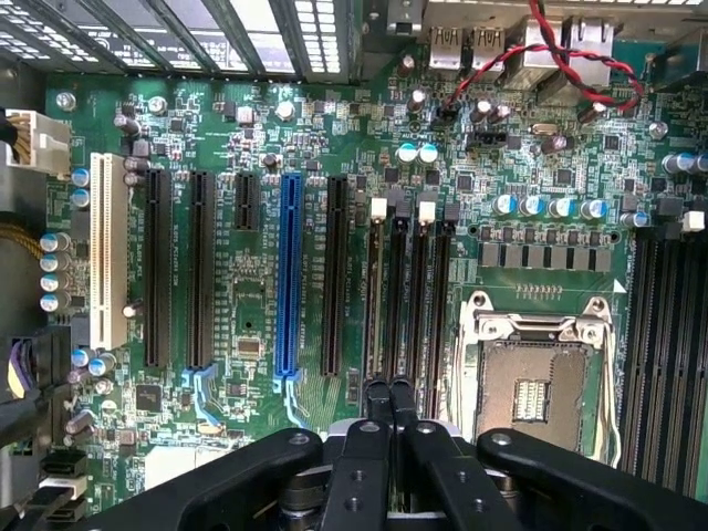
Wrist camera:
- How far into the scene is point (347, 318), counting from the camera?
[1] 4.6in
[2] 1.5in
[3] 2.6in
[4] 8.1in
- 4
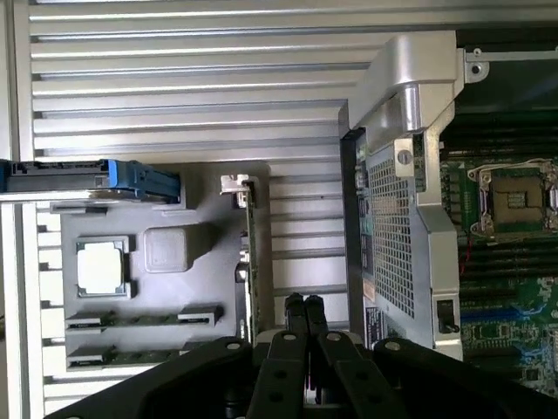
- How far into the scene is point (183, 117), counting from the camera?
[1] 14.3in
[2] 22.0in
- 1
